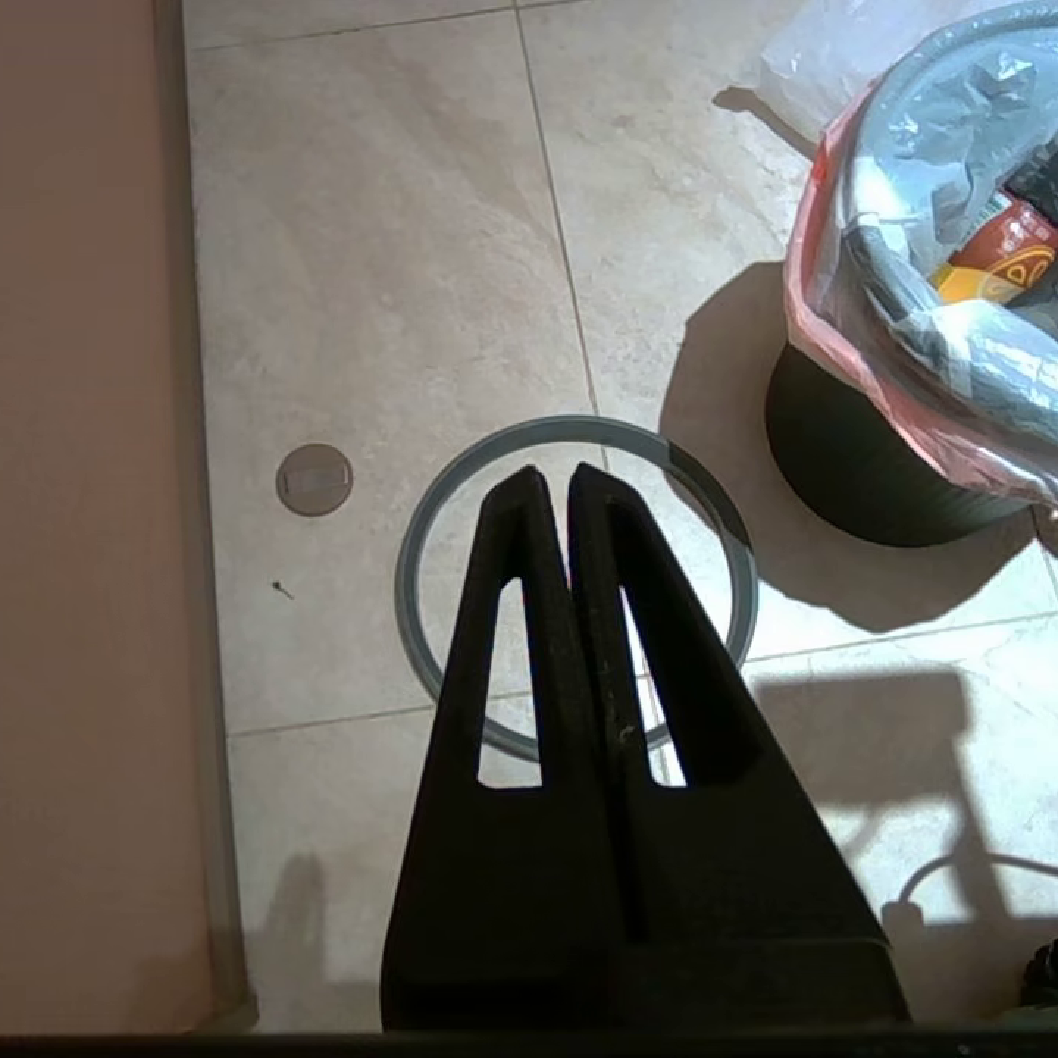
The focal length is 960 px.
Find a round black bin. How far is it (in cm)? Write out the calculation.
Position in the image: (861, 479)
Endpoints: (766, 405), (962, 535)
Size in pixels = sqrt((962 - 766)**2 + (535 - 405)**2) = 235 px
Actual size ~ 16.3 cm
Distance from the camera = focal length * actual size / size in pixels = 960 * 16.3 / 235 = 66.6 cm
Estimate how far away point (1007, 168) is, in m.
0.52
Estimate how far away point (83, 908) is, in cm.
43.2
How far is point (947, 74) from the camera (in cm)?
49.7
